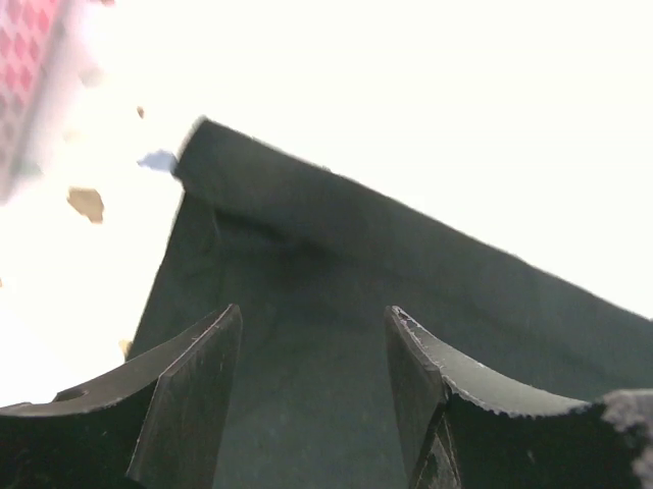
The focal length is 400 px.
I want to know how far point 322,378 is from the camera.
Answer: about 20.8 cm
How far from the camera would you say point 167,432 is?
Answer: about 8.2 cm
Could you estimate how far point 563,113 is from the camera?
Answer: about 18.4 cm
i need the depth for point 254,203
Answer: about 18.3 cm
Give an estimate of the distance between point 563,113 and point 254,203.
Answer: about 15.0 cm
